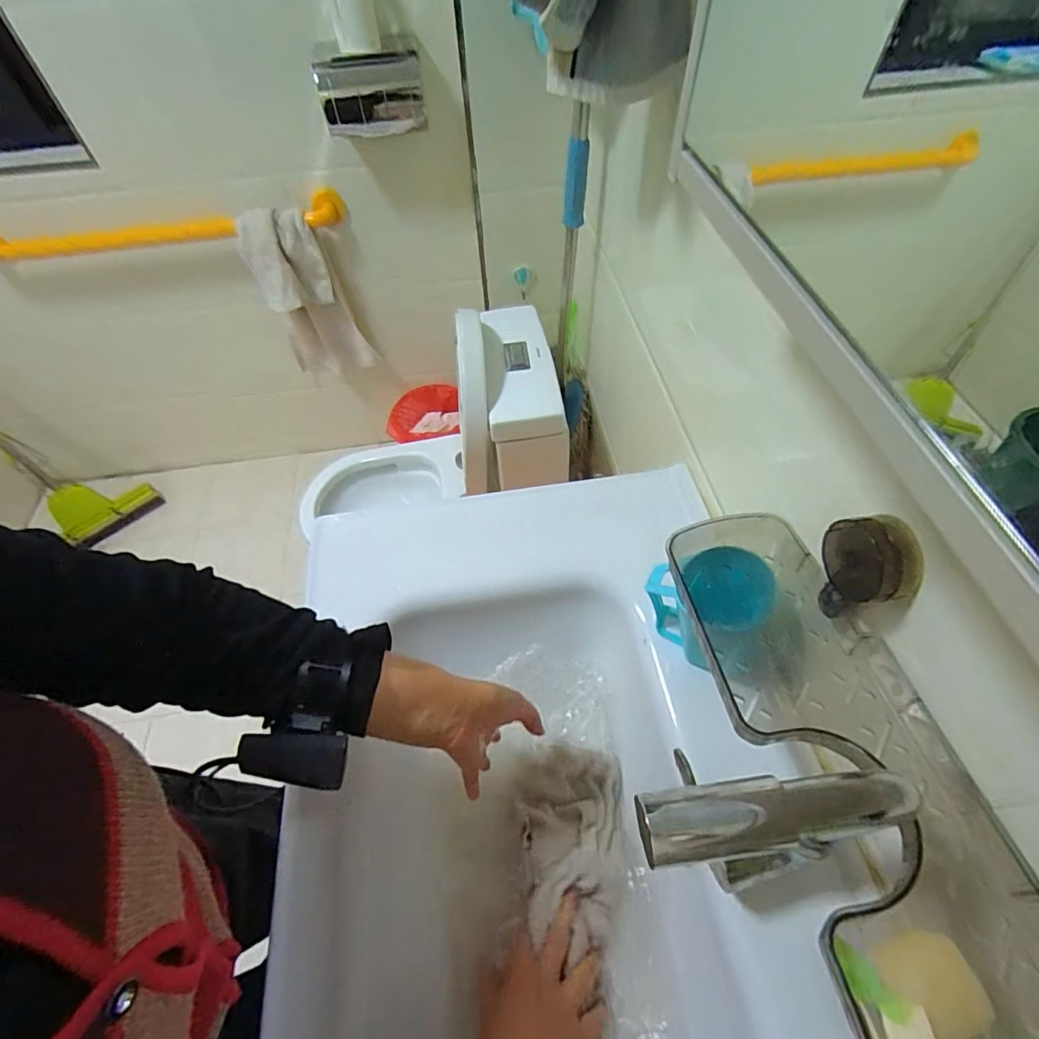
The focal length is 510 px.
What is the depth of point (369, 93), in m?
1.03
